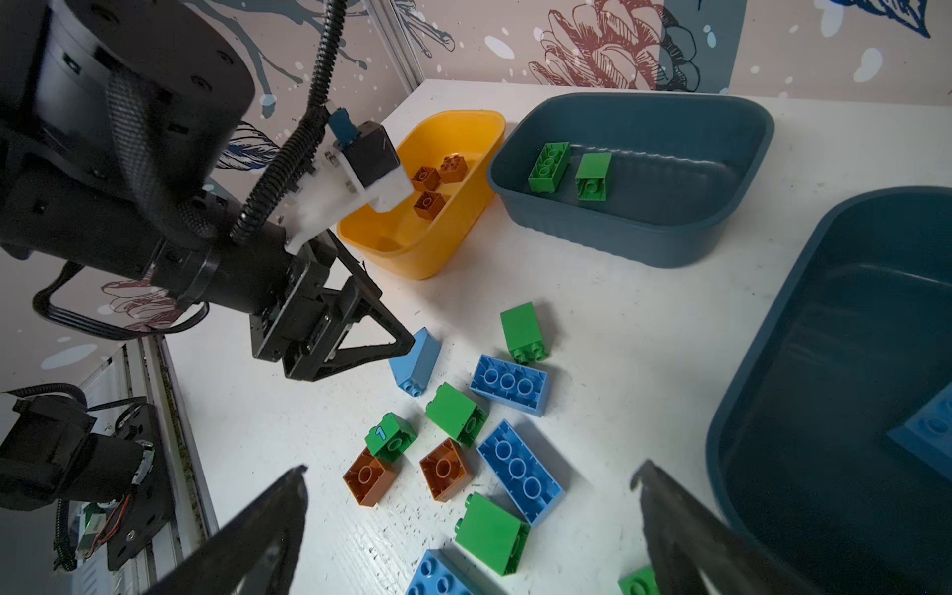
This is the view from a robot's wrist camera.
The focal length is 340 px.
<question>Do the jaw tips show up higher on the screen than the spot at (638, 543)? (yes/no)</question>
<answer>Yes.</answer>
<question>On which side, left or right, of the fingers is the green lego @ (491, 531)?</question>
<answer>Horizontally, the green lego @ (491, 531) is offset from the gripper to the right.</answer>
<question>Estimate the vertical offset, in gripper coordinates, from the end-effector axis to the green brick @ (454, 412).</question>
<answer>The TCP, moving up or down in the gripper's own frame to center on the green brick @ (454, 412), needs to go 12.3 cm down.</answer>
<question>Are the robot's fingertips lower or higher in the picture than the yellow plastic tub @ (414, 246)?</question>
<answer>In the picture, the robot's fingertips appear lower than the yellow plastic tub @ (414, 246).</answer>
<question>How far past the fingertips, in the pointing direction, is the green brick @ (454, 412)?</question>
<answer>Measured along the approach axis, the fingertips are short of the green brick @ (454, 412) by 14.6 cm.</answer>
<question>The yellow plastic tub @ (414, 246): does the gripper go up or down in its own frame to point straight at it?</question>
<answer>In the gripper frame, the vertical direction toward the yellow plastic tub @ (414, 246) is down.</answer>
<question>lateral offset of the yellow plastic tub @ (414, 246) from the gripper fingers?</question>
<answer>Measured sideways from the fingers, the position of the yellow plastic tub @ (414, 246) is 6.1 cm left.</answer>
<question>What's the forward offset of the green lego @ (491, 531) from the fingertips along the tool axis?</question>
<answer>The green lego @ (491, 531) lies ahead of the gripper tips, along the gripper axis, by 7.1 cm.</answer>
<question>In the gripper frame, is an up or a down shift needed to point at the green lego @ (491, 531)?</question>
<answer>In the gripper's frame, pointing straight at the green lego @ (491, 531) requires the gripper to move down.</answer>
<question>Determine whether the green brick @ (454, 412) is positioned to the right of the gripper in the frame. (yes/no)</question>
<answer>No</answer>
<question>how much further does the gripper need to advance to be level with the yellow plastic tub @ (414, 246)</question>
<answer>In the pointing direction, the distance still to close between the jaws and the yellow plastic tub @ (414, 246) is 28.2 cm.</answer>
